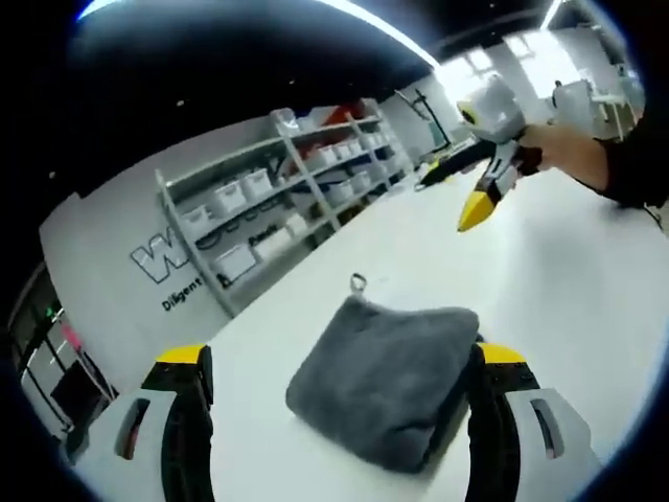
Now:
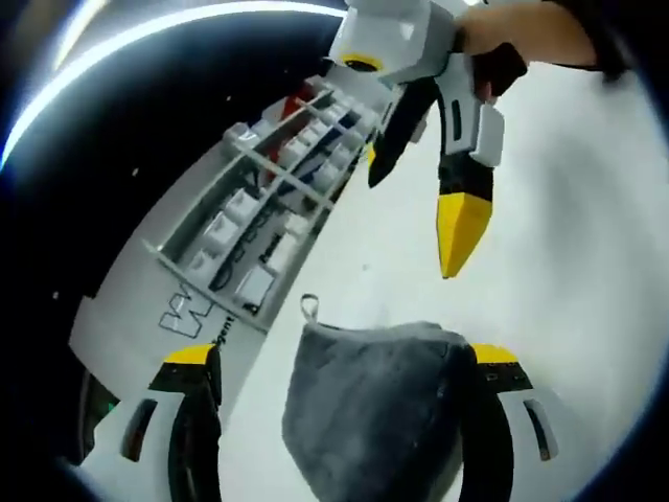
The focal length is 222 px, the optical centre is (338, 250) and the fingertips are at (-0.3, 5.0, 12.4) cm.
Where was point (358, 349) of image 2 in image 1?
[400, 320]
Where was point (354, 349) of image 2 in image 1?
[397, 320]
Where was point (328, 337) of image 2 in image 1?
[372, 308]
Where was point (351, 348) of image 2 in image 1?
[394, 319]
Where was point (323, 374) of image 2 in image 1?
[361, 337]
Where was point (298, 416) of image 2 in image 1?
[328, 367]
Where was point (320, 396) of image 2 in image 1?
[359, 352]
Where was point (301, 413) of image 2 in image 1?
[332, 365]
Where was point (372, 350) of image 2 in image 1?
[417, 321]
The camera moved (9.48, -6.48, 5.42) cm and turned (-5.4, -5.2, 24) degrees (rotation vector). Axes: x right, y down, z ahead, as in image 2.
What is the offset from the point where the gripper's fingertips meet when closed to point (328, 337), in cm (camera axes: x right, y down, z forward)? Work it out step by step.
Same point in image 1: (372, 308)
Lens distortion: small
Without the rotation = (372, 308) rotated by (5.4, 5.2, -24) degrees = (408, 265)
Parallax in x = 408 - 328 = 80 px
Pixels from centre = 408 - 338 = 70 px
Depth = (focal length * move right - pixels from centre * move ahead) / parallax = (222 * 9.48 - 70 * 5.42) / 80 = (2104.56 - 379.4) / 80 = 1725.16 / 80 = 21.6 cm
Right of the camera ~ -1.0 cm
Down from the camera ~ 8.9 cm
Offset = (right, down, depth) - fingertips = (-1.0, 8.9, 21.6) - (-0.3, 5.0, 12.4) = (-0.7, 3.9, 9.2) cm
Between the fingers? no
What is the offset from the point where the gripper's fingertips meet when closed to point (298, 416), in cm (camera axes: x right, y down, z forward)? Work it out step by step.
Same point in image 1: (328, 367)
Lens distortion: too large to triangulate
Estimated depth ~ 16.9 cm
Right of the camera ~ -3.9 cm
Down from the camera ~ 16.3 cm
Offset = (right, down, depth) - fingertips = (-3.9, 16.3, 16.9) - (-0.3, 5.0, 12.4) = (-3.6, 11.3, 4.5) cm
Between the fingers? no
